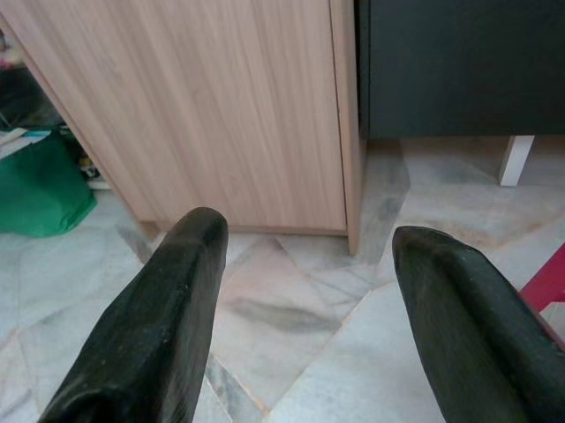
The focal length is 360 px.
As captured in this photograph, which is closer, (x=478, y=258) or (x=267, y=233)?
(x=478, y=258)

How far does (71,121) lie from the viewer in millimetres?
712

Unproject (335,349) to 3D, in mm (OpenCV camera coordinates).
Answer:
(96, 265, 683)

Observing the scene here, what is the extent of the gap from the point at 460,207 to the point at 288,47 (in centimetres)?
60.7

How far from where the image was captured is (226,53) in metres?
0.544

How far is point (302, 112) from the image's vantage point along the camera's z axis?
59.1cm

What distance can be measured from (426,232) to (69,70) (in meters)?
0.721

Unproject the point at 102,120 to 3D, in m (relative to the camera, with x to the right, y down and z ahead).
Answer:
(-0.354, -0.175, 0.695)

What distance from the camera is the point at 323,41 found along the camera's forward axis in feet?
1.646

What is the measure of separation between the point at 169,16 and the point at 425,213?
0.695 meters

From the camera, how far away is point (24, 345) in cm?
81.2

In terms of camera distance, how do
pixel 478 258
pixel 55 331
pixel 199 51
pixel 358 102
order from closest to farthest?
pixel 478 258
pixel 199 51
pixel 358 102
pixel 55 331

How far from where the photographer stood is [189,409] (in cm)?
7.0

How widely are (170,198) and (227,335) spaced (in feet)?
1.080

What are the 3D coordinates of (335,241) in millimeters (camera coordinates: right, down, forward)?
(120, 77, 875)

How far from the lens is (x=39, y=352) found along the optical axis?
0.790 metres

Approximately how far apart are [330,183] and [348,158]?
0.070 metres

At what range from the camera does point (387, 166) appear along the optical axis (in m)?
1.041

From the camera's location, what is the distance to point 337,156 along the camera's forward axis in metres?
0.640

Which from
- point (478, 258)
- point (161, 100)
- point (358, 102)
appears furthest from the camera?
point (358, 102)

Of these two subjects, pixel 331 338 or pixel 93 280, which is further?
pixel 93 280

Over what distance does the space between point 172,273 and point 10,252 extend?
4.140 feet
